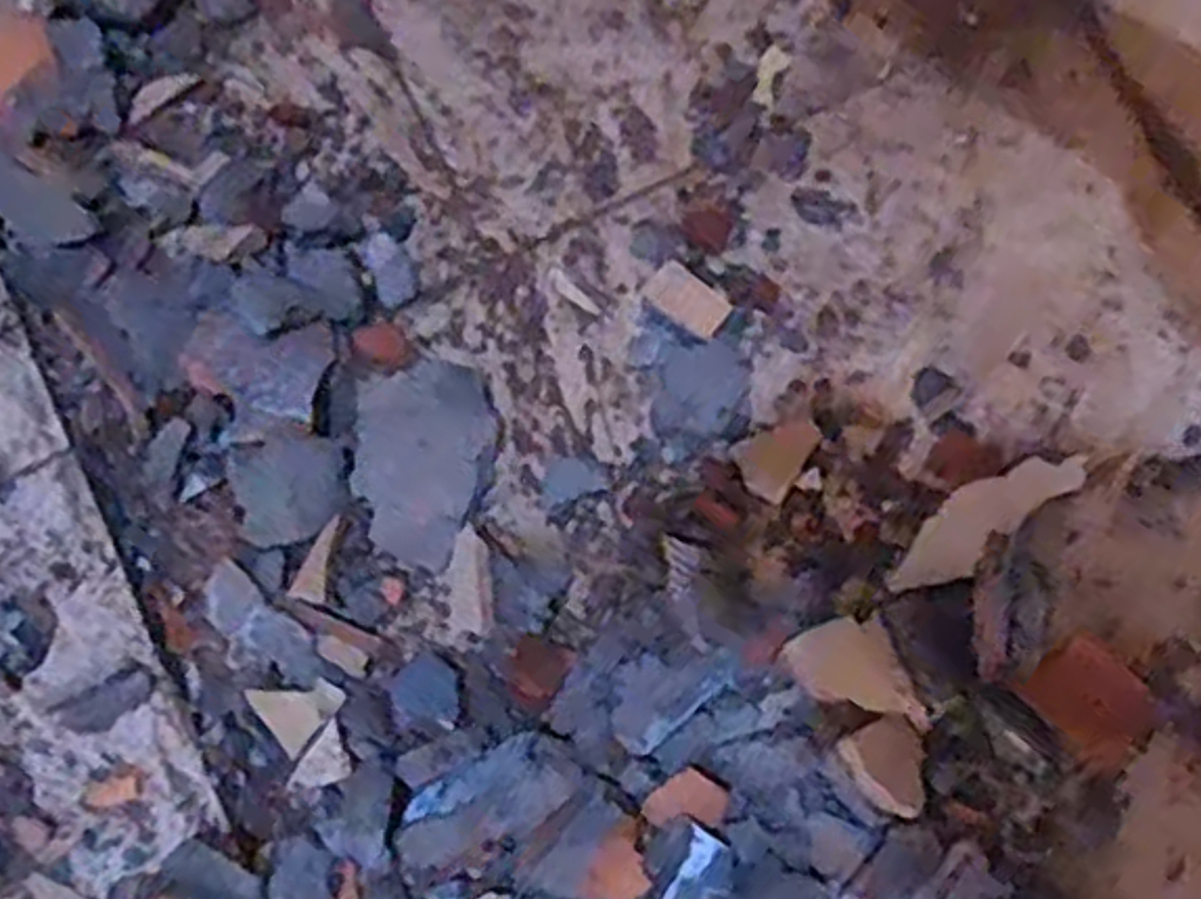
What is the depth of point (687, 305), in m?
0.58
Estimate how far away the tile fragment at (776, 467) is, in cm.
58.0
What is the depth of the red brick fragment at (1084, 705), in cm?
54.2
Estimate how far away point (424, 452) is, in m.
0.57
